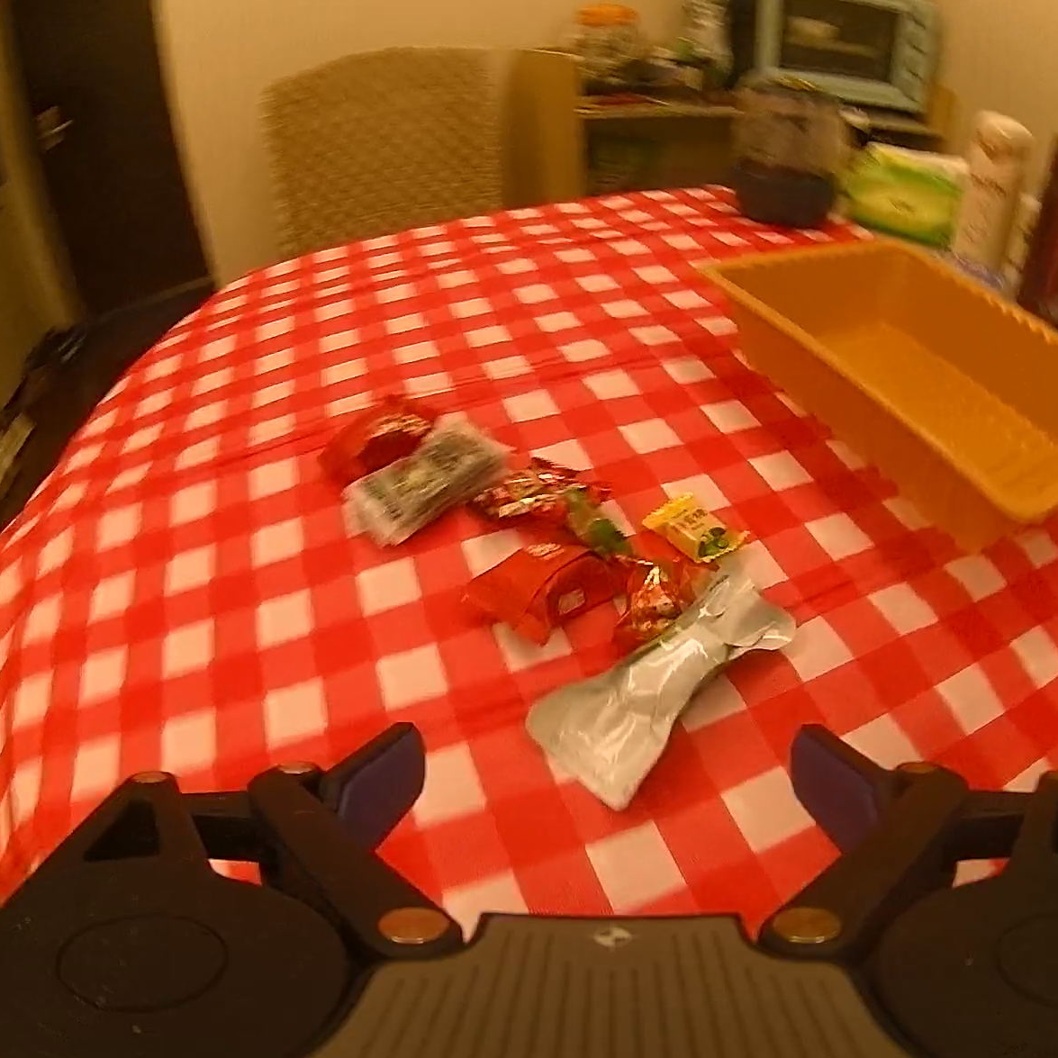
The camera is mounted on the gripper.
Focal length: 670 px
1. In the camera image, which way should you move to go from the grey-and-white packet at (426,481) toward the silver pouch at (660,689), right or left?
right
2. Where would you grab the small yellow sachet at (694,530), its left or right side, to pull it in toward the middle of the image?
left
